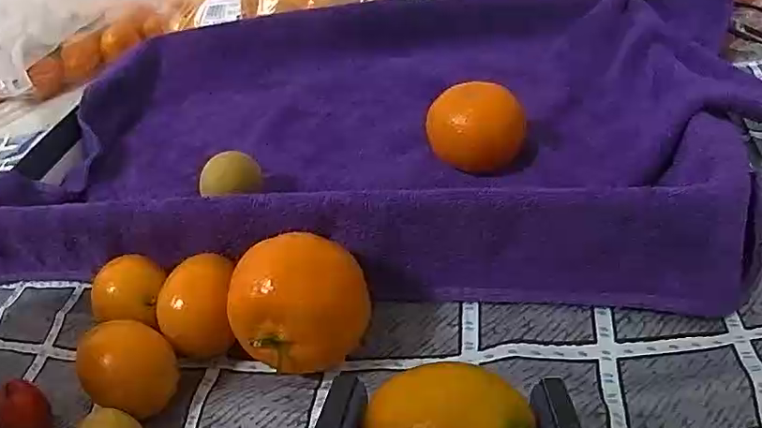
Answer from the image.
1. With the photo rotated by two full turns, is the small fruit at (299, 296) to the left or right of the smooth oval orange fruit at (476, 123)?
Left.
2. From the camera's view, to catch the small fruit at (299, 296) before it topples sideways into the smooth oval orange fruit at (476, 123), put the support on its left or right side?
Right.
